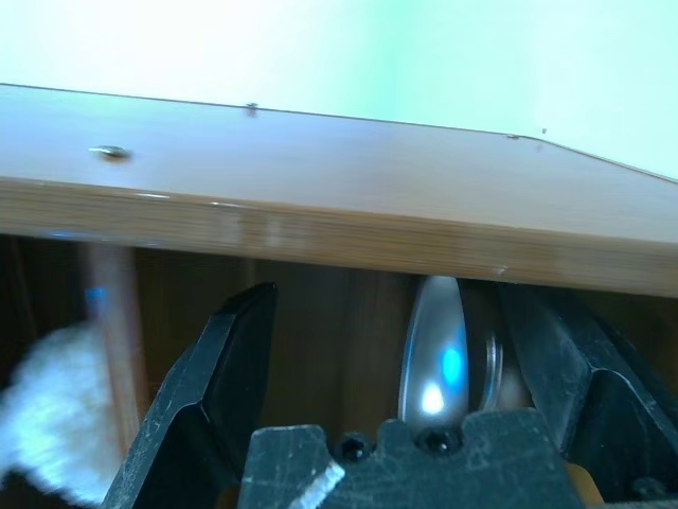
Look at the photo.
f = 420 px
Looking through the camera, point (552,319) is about 0.084 meters away.
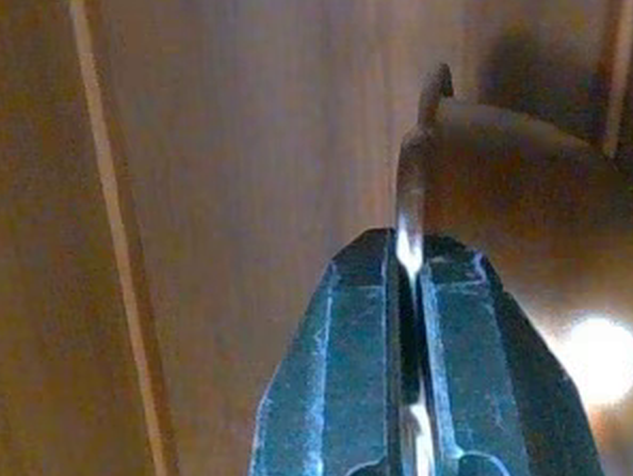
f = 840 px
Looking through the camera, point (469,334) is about 0.086 meters away.
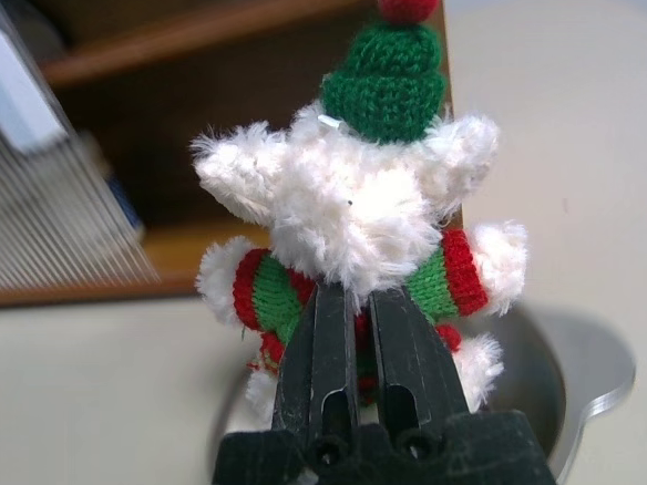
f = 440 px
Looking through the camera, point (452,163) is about 0.110 meters away.
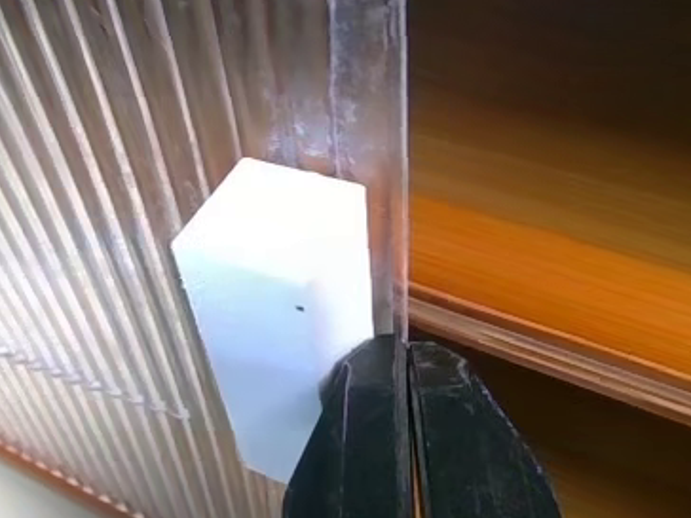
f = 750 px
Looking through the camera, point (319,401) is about 0.109 meters away.
